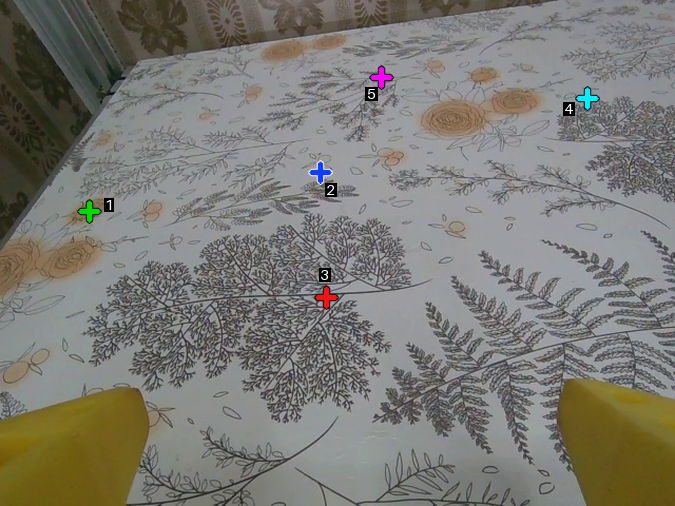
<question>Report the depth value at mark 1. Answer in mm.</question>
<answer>Mark 1 sits about 253mm away.</answer>
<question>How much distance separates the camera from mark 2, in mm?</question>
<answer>It's 243mm away.</answer>
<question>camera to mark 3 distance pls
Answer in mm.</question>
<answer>Its depth is about 186mm.</answer>
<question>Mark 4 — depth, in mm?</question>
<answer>251mm from the camera.</answer>
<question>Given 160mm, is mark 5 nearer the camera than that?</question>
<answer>No</answer>
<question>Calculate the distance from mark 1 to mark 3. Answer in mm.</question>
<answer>Best guess: 171mm.</answer>
